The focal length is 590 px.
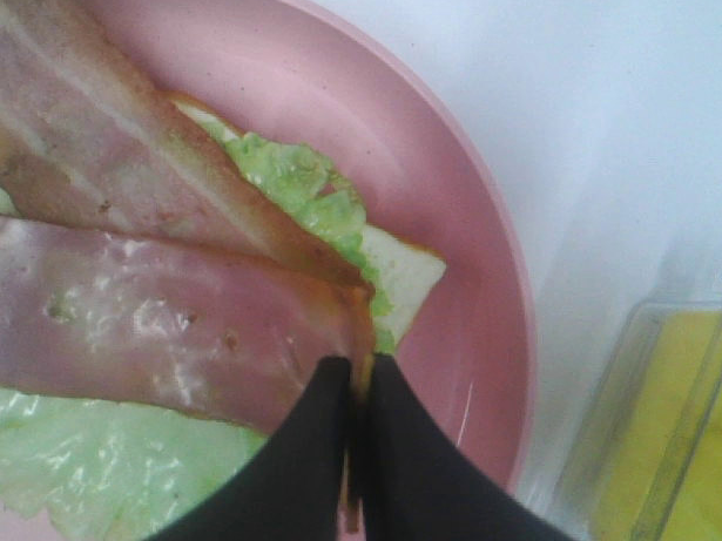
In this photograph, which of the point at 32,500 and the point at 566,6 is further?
the point at 566,6

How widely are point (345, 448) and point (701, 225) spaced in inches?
6.91

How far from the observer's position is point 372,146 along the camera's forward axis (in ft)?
0.597

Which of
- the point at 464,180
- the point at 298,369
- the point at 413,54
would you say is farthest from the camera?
the point at 413,54

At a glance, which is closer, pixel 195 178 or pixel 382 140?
pixel 195 178

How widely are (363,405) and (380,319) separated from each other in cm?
5.5

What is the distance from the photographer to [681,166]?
0.217 metres

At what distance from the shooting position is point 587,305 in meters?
0.210

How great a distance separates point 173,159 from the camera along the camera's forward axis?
148 millimetres

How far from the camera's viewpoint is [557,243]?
0.207m

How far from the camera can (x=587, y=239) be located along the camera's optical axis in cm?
20.9

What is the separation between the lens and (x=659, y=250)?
0.708 feet

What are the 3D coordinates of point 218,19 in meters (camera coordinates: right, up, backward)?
(-0.040, 0.071, -0.163)

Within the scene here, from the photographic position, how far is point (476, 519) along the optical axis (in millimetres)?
67

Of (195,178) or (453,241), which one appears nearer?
(195,178)

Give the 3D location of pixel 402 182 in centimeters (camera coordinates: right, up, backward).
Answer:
(1.3, 2.8, -18.3)

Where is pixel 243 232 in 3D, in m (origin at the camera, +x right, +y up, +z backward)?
(-0.031, 0.010, -0.152)

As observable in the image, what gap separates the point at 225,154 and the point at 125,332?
0.051m

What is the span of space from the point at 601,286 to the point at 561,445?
57 mm

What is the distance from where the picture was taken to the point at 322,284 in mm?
148

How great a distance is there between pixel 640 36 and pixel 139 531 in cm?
22.5

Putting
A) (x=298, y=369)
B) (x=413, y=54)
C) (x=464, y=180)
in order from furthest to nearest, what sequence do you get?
(x=413, y=54) → (x=464, y=180) → (x=298, y=369)

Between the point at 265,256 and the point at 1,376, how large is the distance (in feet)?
0.218
